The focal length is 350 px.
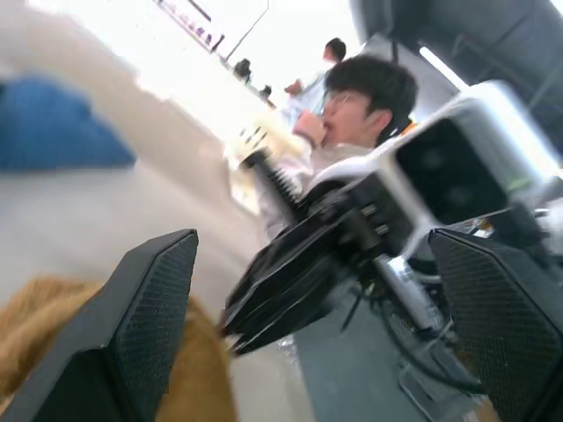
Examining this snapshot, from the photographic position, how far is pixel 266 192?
17.5cm

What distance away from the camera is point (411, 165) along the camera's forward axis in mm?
145

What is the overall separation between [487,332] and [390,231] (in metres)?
0.080

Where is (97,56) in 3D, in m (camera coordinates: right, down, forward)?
(-0.251, -0.213, 0.468)

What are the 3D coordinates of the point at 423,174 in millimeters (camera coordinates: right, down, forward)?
(58, -16, 142)

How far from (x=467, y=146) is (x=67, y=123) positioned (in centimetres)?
21.6

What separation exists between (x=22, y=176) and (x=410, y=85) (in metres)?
0.840

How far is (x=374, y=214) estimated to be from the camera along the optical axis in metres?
0.151

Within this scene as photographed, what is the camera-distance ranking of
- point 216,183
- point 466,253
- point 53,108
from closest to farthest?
point 466,253 → point 53,108 → point 216,183

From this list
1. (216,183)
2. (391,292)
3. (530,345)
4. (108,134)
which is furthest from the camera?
(216,183)

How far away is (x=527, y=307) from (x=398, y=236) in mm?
91

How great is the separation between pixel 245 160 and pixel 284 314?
8.8 cm

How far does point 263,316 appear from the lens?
11.8 centimetres

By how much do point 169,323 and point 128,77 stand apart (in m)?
0.512

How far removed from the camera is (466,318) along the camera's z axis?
81 mm

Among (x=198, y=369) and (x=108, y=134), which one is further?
(x=108, y=134)

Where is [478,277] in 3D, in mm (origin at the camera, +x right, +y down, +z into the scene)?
(44, 15, 77)

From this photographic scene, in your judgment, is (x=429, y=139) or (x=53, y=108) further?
(x=53, y=108)

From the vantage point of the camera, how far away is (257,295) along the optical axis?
0.389 ft

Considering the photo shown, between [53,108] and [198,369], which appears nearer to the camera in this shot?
[198,369]

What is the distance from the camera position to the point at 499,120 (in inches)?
4.59

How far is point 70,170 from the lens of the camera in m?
0.231

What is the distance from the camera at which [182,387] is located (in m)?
0.150
